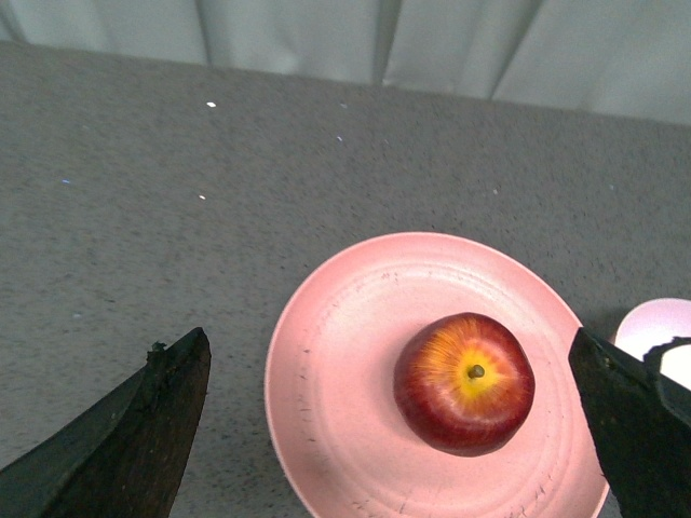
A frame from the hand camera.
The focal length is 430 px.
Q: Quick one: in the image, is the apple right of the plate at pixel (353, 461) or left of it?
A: right
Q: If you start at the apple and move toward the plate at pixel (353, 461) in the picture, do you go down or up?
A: down
